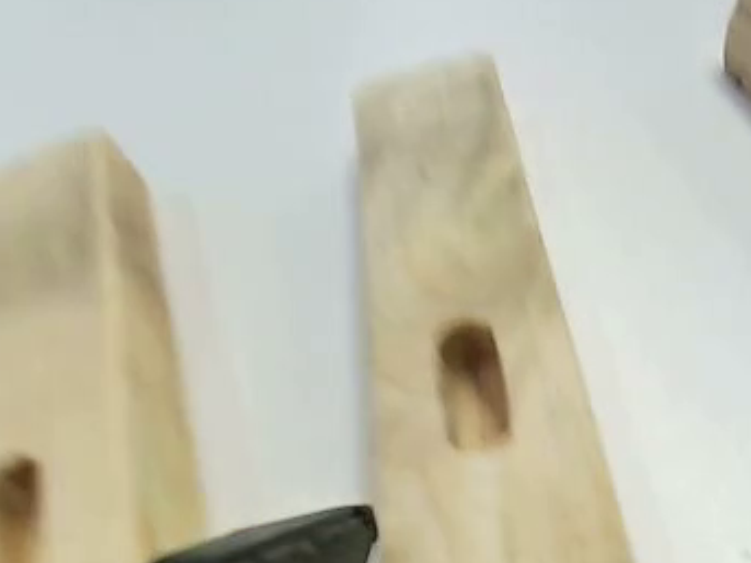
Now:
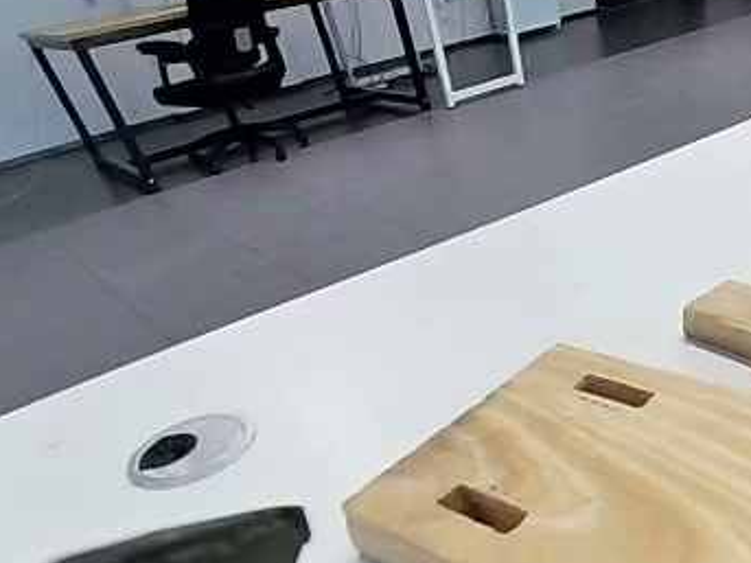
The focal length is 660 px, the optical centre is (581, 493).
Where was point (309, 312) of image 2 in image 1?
out of view
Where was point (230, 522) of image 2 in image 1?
on the gripper
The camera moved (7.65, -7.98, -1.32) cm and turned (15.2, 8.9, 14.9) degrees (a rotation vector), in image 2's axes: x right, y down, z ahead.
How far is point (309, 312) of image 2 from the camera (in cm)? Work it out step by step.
Match in image 1: out of view, so can't triangulate
Estimated depth ≈ 41.4 cm
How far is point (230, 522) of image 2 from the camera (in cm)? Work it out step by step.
Match in image 1: it moves with the camera, so can't triangulate
Estimated depth ≈ 8.0 cm
